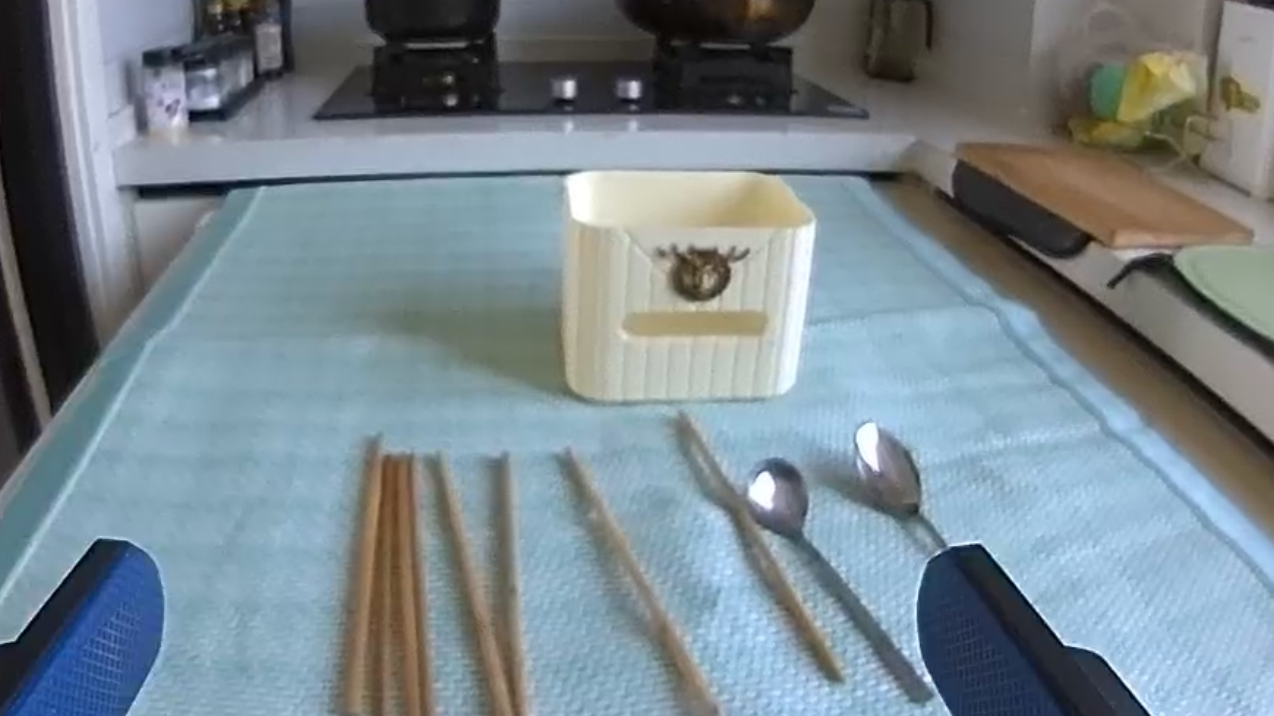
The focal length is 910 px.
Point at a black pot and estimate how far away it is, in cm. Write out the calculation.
Position in the image: (415, 8)
Edge pixels: (366, 8), (500, 5)
Apparent size = sqrt((500 - 366)^2 + (8 - 5)^2) = 134 px
Physical size ≈ 19.9 cm
Depth = focal length * physical size / apparent size = 910 * 19.9 / 134 = 135.1 cm
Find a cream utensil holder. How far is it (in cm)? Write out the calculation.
Position in the image: (684, 292)
Edge pixels: (563, 286), (807, 286)
Apparent size = 807 - 563 = 244 px
Physical size ≈ 16.3 cm
Depth = focal length * physical size / apparent size = 910 * 16.3 / 244 = 60.8 cm
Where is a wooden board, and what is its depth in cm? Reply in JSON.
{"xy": [1099, 192], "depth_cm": 81.9}
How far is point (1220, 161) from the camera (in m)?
0.972
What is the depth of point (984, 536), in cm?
46.4
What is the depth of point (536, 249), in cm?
88.9
